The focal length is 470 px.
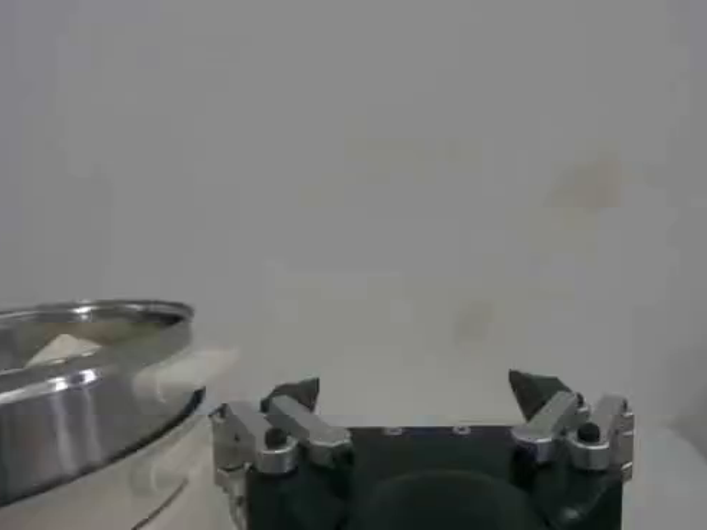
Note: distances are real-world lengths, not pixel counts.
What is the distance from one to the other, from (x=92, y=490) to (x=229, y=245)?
44.5 cm

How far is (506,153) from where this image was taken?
60.0cm

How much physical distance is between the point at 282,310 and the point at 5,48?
1.883 ft

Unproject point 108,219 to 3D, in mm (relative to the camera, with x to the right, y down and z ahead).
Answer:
(-374, -69, 752)

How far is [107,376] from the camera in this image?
0.307 metres

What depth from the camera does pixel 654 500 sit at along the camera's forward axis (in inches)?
17.65

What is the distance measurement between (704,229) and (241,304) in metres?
0.643

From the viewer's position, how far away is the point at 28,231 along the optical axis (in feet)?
2.603

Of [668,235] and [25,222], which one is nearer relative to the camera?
[668,235]

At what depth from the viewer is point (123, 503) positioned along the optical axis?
0.315 m

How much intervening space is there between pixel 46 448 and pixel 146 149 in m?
0.533

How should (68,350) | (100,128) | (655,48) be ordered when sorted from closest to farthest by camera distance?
(68,350), (655,48), (100,128)

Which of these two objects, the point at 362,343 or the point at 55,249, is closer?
the point at 362,343

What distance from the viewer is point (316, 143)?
655 mm

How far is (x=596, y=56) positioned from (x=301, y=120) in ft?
1.275

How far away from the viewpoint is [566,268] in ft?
1.979

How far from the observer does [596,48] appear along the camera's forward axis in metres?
0.557

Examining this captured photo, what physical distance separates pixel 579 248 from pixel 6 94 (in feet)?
2.875

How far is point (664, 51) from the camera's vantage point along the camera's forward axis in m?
0.541

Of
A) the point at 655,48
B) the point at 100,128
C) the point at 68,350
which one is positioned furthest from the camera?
the point at 100,128

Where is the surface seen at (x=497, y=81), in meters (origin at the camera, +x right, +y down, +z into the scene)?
(0.184, -0.234, 0.588)

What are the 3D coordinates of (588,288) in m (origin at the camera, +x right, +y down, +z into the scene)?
(0.313, 0.032, 0.600)
